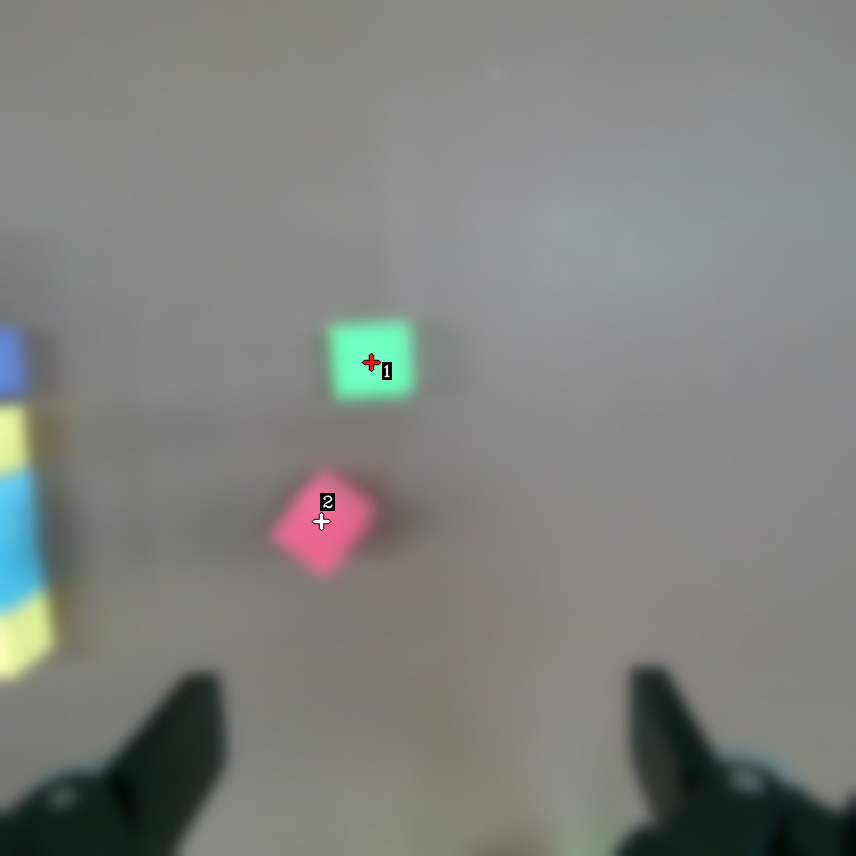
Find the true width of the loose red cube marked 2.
2.4 inches

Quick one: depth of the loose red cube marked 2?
23.1 inches

